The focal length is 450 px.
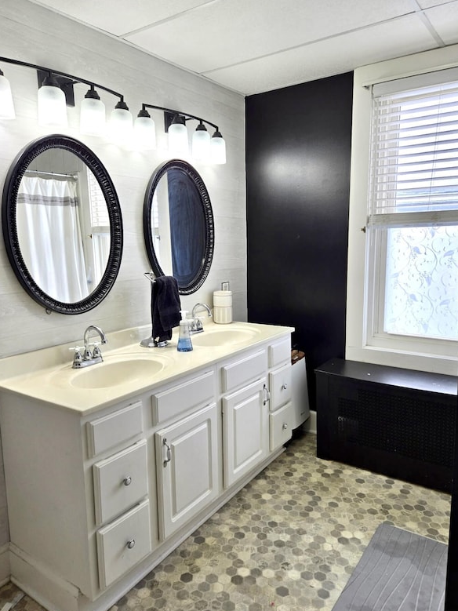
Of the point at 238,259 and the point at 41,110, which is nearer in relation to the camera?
the point at 41,110

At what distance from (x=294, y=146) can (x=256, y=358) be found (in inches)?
58.0

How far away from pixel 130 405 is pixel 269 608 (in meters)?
0.92

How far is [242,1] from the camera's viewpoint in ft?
6.22

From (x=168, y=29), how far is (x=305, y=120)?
1.12 meters

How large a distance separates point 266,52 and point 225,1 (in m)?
0.57

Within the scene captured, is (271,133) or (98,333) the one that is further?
(271,133)

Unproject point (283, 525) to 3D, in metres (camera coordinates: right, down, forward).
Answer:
(0.26, 1.06, 2.14)

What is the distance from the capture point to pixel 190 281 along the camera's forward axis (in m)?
2.77

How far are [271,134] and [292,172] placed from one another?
1.02 feet

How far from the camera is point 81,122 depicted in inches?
78.6

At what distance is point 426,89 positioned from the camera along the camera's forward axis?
2507 millimetres

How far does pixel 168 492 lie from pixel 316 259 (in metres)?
1.77

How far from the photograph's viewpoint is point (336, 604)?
1.67 meters

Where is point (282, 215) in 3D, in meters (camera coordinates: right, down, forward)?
(0.37, -0.62, 3.09)

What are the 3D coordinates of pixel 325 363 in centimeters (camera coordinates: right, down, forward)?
(62, 38, 289)

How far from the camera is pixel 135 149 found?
233cm

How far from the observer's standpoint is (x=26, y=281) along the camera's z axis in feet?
6.07

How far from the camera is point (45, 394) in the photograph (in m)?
1.62

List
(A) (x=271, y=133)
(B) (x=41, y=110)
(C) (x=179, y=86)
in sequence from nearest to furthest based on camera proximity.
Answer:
1. (B) (x=41, y=110)
2. (C) (x=179, y=86)
3. (A) (x=271, y=133)

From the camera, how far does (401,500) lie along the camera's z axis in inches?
91.6

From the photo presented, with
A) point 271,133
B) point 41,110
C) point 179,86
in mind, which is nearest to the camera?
point 41,110

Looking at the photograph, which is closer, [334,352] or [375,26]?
[375,26]
